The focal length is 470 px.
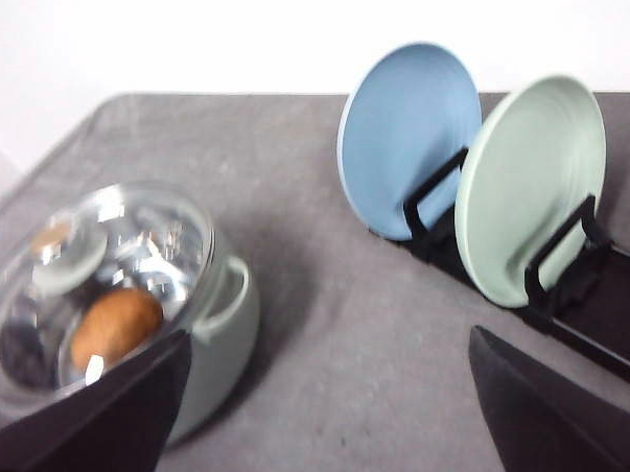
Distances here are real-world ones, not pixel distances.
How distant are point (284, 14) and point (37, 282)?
542 millimetres

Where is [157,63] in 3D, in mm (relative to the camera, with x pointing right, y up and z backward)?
(-312, 343, -948)

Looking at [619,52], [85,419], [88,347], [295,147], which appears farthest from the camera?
[295,147]

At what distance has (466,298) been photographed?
1.586 feet

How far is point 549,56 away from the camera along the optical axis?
0.625 m

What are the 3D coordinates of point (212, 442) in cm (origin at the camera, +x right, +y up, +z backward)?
(-9.7, -19.7, -45.8)

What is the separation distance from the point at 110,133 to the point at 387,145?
0.660 metres

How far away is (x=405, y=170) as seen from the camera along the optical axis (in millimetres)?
526

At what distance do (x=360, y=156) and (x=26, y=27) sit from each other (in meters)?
0.940

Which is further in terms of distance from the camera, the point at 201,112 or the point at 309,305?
the point at 201,112

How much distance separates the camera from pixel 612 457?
2.76 inches

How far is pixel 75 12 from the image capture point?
0.934m

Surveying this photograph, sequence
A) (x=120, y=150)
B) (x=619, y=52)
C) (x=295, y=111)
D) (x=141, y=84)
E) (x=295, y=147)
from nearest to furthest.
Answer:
(x=619, y=52) < (x=295, y=147) < (x=295, y=111) < (x=120, y=150) < (x=141, y=84)

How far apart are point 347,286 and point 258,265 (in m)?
0.125

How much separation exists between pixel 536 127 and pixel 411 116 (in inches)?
5.46

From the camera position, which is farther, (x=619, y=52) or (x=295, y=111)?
(x=295, y=111)

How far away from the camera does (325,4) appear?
2.309 feet

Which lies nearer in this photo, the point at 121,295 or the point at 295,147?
the point at 121,295

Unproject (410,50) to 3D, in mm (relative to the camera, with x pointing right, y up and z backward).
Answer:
(94, 184, -465)

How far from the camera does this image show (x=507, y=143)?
394 mm

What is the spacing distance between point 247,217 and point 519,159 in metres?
0.375

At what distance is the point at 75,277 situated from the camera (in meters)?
0.413

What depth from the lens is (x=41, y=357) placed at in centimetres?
49.6
